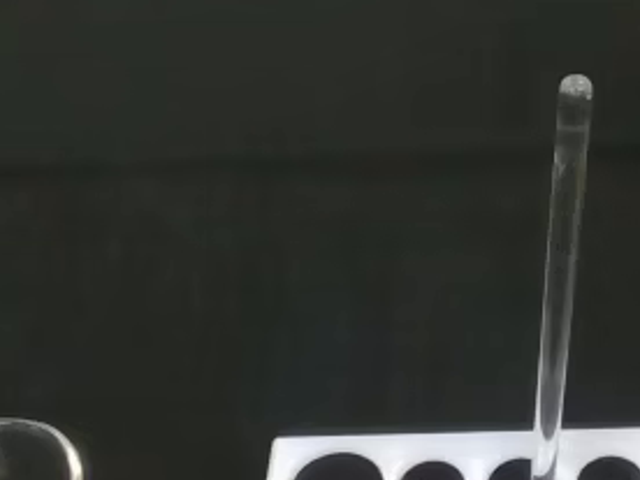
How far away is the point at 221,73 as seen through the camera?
0.777 metres

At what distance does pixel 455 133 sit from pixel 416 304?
120 millimetres

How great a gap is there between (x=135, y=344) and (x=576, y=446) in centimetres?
24.9

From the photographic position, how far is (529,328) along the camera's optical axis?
23.97 inches

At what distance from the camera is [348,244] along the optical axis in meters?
0.665

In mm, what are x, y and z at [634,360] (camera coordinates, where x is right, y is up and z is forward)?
(132, -51, 587)

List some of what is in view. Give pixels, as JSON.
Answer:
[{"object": "glass rod", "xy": [555, 288]}]

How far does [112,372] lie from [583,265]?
8.38 inches

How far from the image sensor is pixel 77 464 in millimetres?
466

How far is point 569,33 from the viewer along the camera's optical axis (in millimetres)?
760

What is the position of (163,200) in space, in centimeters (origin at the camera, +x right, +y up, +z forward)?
(-7.6, 1.9, 70.7)

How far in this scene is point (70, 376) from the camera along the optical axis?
63.0 centimetres

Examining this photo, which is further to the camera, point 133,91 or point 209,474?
point 133,91

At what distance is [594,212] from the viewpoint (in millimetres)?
656

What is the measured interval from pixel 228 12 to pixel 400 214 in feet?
0.681

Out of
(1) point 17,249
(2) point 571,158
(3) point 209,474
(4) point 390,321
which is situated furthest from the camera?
(1) point 17,249

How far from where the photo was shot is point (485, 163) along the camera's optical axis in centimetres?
69.3

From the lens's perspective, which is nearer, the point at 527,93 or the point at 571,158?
the point at 571,158
